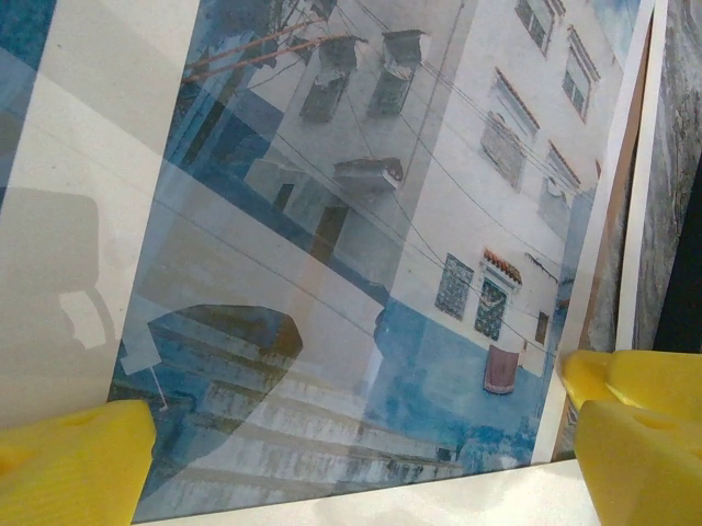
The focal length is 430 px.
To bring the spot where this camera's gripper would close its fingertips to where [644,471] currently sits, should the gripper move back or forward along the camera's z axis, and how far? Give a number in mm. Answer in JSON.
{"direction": "back", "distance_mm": 21}

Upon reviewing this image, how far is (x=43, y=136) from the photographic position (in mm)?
83

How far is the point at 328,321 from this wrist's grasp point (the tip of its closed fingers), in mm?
38

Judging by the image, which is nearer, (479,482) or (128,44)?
(128,44)

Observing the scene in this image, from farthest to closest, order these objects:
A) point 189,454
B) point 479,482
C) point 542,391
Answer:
point 542,391 → point 479,482 → point 189,454

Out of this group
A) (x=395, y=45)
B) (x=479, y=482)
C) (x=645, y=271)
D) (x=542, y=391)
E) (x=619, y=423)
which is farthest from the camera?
(x=645, y=271)

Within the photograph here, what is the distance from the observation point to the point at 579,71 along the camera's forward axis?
21.3cm

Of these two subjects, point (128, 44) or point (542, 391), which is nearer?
point (128, 44)

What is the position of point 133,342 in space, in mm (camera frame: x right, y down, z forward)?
(-49, 17, 94)

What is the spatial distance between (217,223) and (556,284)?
0.165 m

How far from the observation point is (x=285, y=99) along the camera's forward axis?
114mm

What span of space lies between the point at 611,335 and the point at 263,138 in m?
0.231

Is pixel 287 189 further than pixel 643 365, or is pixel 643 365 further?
pixel 643 365

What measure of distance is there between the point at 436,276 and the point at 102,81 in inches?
4.38

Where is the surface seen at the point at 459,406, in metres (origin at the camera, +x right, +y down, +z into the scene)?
(0.039, 0.054, 0.162)

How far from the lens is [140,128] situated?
9.3cm

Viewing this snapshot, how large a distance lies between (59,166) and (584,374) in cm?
21.3

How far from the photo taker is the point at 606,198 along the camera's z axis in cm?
23.6

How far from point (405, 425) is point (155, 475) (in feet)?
0.260

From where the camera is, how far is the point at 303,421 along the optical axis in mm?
121

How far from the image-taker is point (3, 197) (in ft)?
0.262

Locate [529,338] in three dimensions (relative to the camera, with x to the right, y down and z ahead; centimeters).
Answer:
(7.7, 3.3, 19.1)

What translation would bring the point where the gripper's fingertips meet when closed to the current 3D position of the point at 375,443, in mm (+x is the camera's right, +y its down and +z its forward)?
(5, 23, 44)

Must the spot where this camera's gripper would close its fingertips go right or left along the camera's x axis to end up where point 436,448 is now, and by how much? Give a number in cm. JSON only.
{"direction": "right", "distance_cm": 2.8}

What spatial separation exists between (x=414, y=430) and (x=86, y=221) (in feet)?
0.383

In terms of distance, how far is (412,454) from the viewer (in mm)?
148

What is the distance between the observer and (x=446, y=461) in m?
0.159
